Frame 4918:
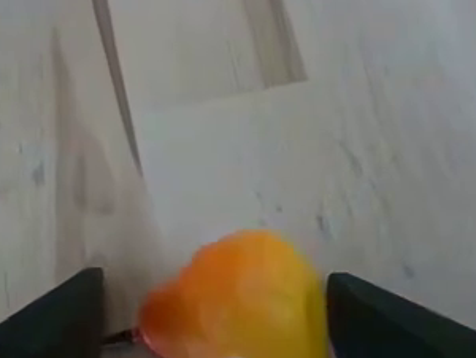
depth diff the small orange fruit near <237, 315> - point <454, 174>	-3.9 cm.
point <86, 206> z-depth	11.1 cm.
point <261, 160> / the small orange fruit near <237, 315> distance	4.4 cm.
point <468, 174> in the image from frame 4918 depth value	12.5 cm.
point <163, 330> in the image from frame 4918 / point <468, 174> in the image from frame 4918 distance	7.9 cm.
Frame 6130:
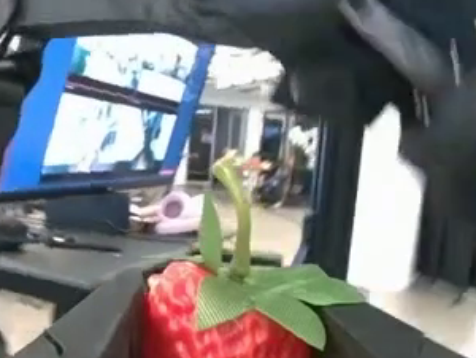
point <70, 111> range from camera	83.8 cm.
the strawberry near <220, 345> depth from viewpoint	8.3 cm.
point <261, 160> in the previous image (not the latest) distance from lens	11.9 cm.
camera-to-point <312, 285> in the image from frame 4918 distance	9.5 cm.
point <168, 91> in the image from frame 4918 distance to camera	12.1 cm.
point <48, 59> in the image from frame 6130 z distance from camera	74.4 cm.
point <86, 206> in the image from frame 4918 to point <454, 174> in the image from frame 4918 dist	8.4 cm.
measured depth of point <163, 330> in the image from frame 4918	9.1 cm.
